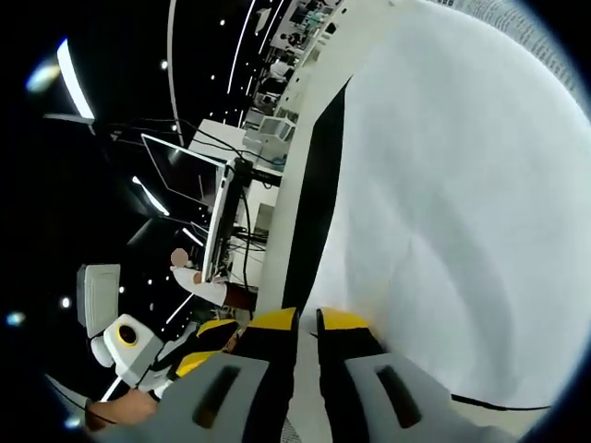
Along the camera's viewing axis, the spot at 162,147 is 33.5cm out.
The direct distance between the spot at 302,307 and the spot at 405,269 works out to 12.5cm.
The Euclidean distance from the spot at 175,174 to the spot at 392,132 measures 55.8cm.
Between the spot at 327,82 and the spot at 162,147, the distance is 39.7cm.
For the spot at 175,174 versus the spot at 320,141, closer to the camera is the spot at 320,141.
